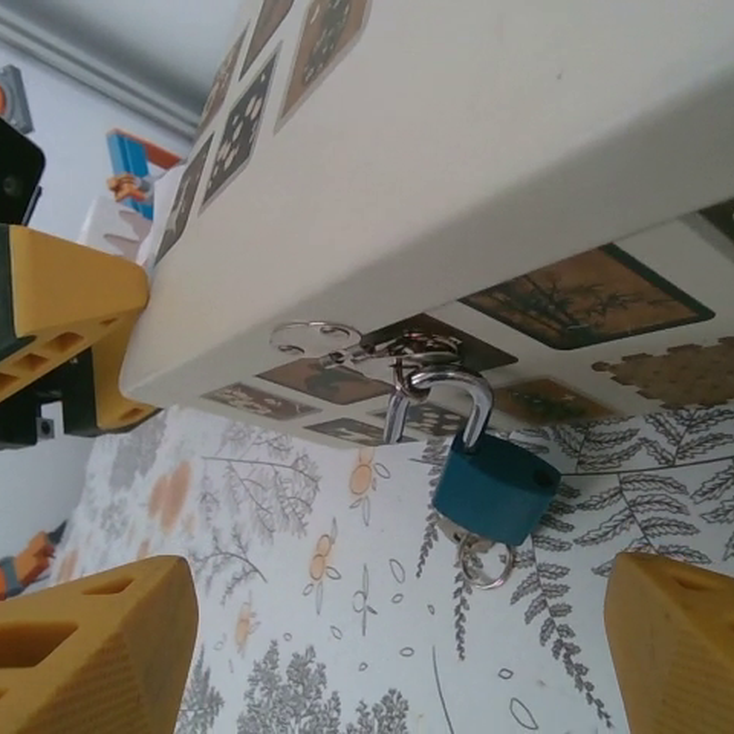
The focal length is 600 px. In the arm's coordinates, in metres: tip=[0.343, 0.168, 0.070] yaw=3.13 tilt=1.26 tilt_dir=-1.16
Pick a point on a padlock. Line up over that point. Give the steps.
Padlock: pixel (496, 483)
Where the gripper would land: (617, 626)
Offset right in the image ≈ -0.005 m
Offset up in the image ≈ 0.027 m
Image right, in the arm's axes = (cos(yaw), sin(yaw)) = (cos(3.13), sin(3.13)) = (-1.000, 0.012)
Image up, in the arm's axes = (-sin(yaw), cos(yaw)) = (-0.012, -1.000)
Move = offset right * image right + offset up * image up = -0.005 * (-1.000, 0.012) + 0.027 * (-0.012, -1.000) = (0.005, -0.027) m
Target = tip + move = (0.343, 0.168) + (0.005, -0.027) = (0.348, 0.141) m
Distance to move = sqrt(0.005^2 + (-0.027)^2) = 0.027 m
Lined up already (within 0.02 m)? 0.027 >= 0.02, so no
